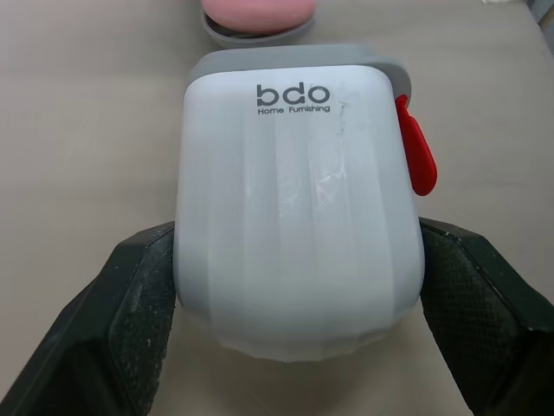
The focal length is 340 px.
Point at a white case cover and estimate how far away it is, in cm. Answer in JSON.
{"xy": [294, 198], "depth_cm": 7.7}
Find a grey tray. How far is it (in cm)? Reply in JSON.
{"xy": [260, 38], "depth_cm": 16.7}
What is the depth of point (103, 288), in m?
0.062
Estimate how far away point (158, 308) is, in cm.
7.5
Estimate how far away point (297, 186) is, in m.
0.078
